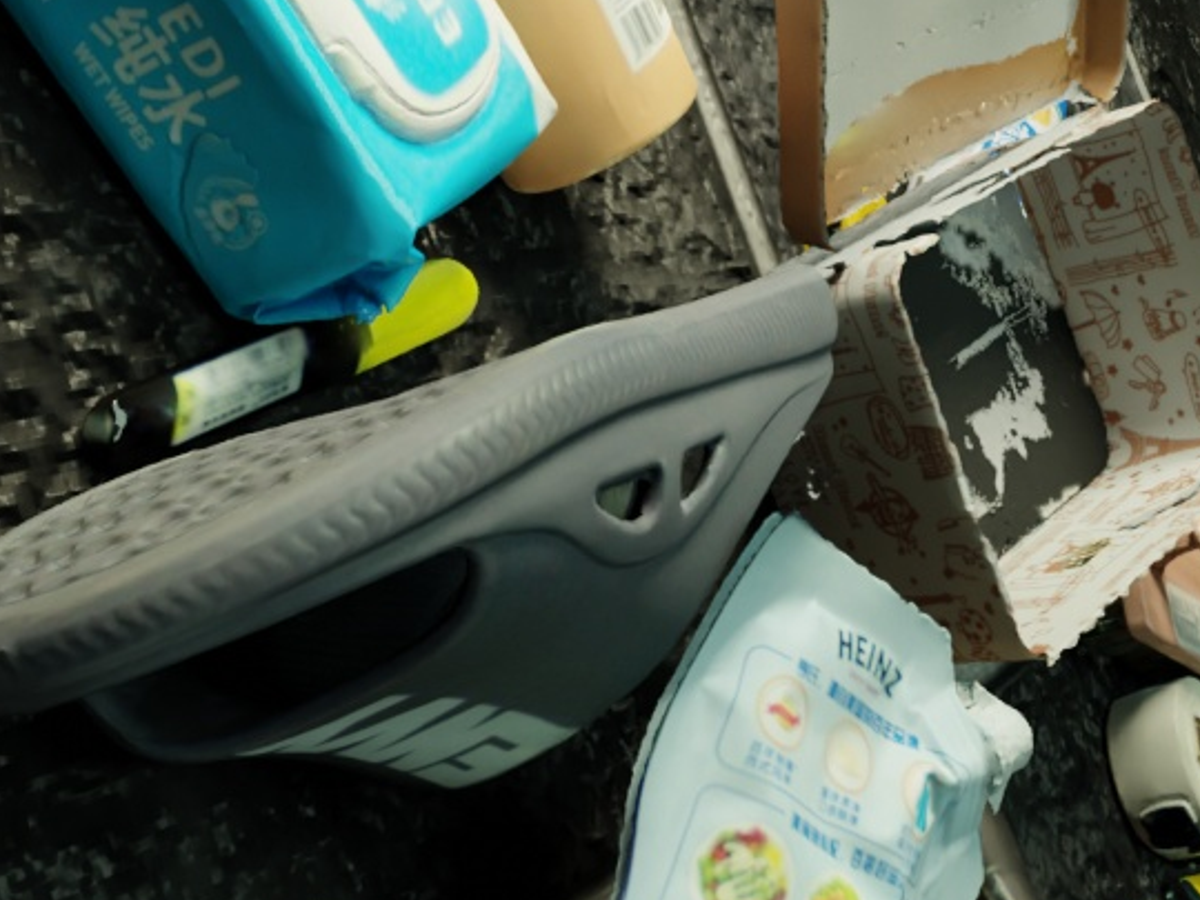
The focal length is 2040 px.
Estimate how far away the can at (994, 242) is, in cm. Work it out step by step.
Endpoints: (1054, 101), (1015, 324)
True size ≈ 8.8 cm
Size in pixels = √((1054 - 1015)² + (324 - 101)²) = 226 px
Distance from the camera = focal length · true size / size in pixels = 2040 · 8.8 / 226 = 79.4 cm
